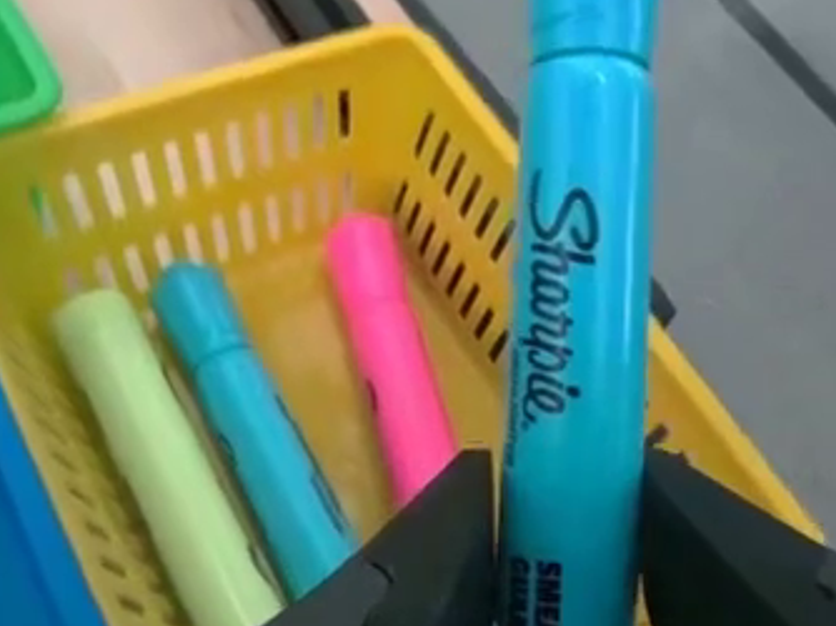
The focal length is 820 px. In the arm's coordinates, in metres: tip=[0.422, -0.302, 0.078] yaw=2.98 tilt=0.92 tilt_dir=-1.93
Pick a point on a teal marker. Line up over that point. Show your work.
Teal marker: at (576, 259)
Going straight down, the gripper lands at: (565, 477)
Error right in the picture ~ -0.008 m
Error up in the picture ~ 0.014 m
Picture right, in the arm's axes = (cos(yaw), sin(yaw)) = (cos(2.98), sin(2.98)) = (-0.987, 0.161)
Picture up, in the arm's axes = (-sin(yaw), cos(yaw)) = (-0.161, -0.987)
Move = error right * picture right + error up * picture up = -0.008 * (-0.987, 0.161) + 0.014 * (-0.161, -0.987) = (0.006, -0.015) m
Target = tip + move = (0.422, -0.302) + (0.006, -0.015) = (0.428, -0.317) m
Length of the move = sqrt(0.006**2 + (-0.015)**2) = 0.016 m
Lined up before moving (within 0.02 m)? 0.016 < 0.02, so yes
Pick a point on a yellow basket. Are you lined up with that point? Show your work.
Yellow basket: at (431, 159)
Going straight down, the gripper lands at: (565, 477)
Error right in the picture ~ -0.012 m
Error up in the picture ~ 0.100 m
Picture right, in the arm's axes = (cos(yaw), sin(yaw)) = (cos(2.98), sin(2.98)) = (-0.987, 0.161)
Picture up, in the arm's axes = (-sin(yaw), cos(yaw)) = (-0.161, -0.987)
Move = error right * picture right + error up * picture up = -0.012 * (-0.987, 0.161) + 0.100 * (-0.161, -0.987) = (-0.004, -0.101) m
Target = tip + move = (0.422, -0.302) + (-0.004, -0.101) = (0.418, -0.403) m
Length of the move = sqrt((-0.004)**2 + (-0.101)**2) = 0.101 m
Lined up (within 0.02 m)? 0.101 >= 0.02, so no
